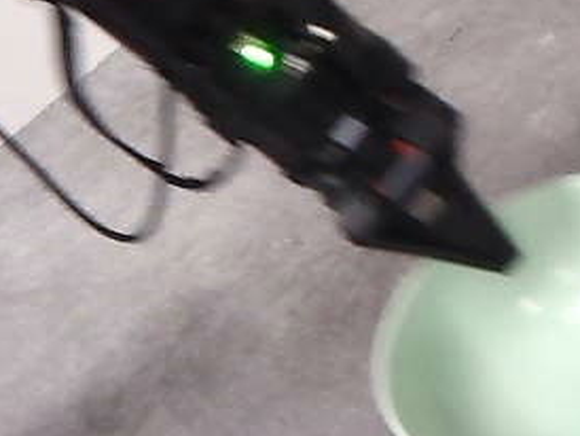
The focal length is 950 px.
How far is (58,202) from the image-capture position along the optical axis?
75.5 cm

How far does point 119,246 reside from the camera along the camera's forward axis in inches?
26.79

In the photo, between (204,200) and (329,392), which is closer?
(329,392)

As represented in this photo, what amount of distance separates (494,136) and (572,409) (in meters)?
0.269

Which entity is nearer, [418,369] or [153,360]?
[418,369]

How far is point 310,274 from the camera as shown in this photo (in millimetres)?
574

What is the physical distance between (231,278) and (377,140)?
287mm

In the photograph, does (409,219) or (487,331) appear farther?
(487,331)

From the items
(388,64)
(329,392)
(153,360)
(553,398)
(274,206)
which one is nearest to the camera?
(388,64)

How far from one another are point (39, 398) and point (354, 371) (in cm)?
21.0

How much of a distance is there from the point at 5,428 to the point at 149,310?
10.8 cm

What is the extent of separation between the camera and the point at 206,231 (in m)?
0.650

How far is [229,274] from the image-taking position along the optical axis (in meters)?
0.607

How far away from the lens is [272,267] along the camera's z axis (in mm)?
594

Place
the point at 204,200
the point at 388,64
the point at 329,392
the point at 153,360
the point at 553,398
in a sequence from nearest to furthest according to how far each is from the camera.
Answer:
the point at 388,64, the point at 553,398, the point at 329,392, the point at 153,360, the point at 204,200

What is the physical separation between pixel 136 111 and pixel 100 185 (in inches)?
3.49

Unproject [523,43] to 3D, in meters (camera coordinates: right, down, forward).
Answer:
(0.160, -0.121, 0.649)

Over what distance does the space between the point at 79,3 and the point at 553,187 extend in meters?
0.184

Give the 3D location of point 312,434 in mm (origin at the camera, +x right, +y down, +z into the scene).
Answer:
(11, 111, 485)

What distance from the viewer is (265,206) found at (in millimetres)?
641

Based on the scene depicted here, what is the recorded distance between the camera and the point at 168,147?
2.444 ft

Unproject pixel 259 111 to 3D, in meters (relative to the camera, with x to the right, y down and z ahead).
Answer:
(-0.010, -0.036, 0.326)

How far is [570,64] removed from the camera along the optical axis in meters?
0.609
